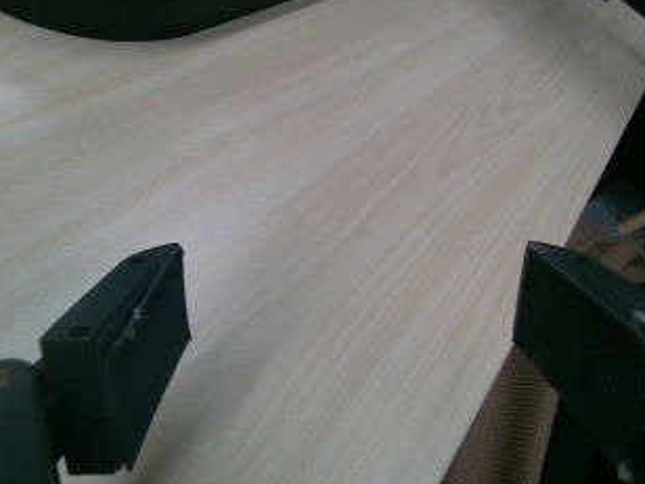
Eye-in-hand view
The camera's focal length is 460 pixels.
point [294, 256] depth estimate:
0.17 m
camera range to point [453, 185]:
0.23 m
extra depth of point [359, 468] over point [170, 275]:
0.05 m
